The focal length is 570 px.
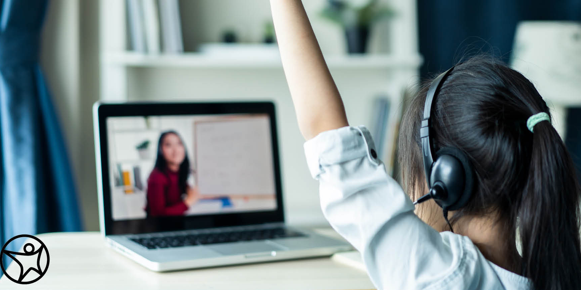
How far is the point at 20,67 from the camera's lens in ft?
5.77

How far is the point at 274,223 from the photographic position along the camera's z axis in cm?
119

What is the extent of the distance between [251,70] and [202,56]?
27 cm

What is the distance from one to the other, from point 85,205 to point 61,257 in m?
1.14

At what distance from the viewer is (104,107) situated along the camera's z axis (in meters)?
1.12

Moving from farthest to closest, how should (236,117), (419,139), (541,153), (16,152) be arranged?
(16,152) → (236,117) → (419,139) → (541,153)

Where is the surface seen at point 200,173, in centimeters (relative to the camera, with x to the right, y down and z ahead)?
(-18, 6, 116)

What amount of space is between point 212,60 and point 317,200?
0.69 metres

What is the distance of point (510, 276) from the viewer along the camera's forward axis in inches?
25.2

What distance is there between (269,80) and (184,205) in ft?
3.58

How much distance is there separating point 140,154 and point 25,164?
77 cm

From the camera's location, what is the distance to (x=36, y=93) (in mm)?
1811

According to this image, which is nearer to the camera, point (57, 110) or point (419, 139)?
point (419, 139)

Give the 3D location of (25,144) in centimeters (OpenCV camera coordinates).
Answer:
(-79, 0, 172)

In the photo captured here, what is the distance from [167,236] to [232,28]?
1.21 meters

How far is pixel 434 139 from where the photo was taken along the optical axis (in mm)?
680

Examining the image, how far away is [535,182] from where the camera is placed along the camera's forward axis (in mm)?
620

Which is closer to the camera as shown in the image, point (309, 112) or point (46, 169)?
point (309, 112)

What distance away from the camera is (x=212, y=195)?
1.16 metres

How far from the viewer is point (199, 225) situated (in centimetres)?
114

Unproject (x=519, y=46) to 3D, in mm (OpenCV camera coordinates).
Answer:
(819, -354, 2010)

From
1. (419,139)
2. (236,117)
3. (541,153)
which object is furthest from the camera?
(236,117)

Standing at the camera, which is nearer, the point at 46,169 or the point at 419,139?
the point at 419,139
